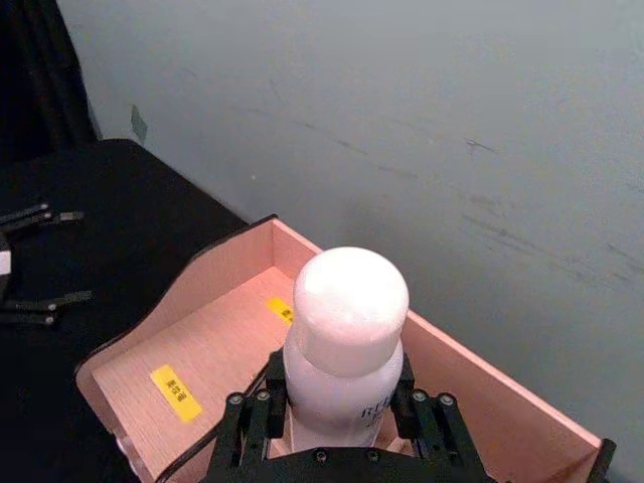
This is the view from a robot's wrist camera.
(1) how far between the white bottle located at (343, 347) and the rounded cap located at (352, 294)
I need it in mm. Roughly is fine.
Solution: 15 millimeters.
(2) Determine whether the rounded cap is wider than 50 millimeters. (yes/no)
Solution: No.
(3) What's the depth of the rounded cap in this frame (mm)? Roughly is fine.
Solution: 109 millimeters.
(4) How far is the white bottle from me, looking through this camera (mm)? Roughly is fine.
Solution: 107 millimeters.
